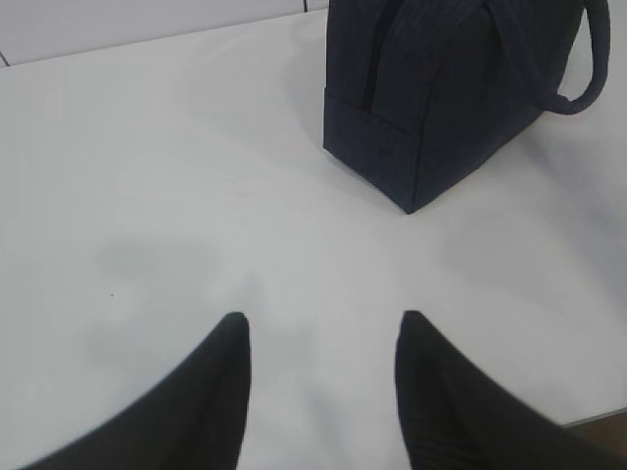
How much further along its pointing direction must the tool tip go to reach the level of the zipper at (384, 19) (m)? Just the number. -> 0.250
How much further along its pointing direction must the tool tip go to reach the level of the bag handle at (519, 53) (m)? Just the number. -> 0.237
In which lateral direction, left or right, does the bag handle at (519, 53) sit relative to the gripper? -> right
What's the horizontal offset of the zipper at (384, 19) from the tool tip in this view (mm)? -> right by 44
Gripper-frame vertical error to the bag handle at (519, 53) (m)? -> up by 0.060
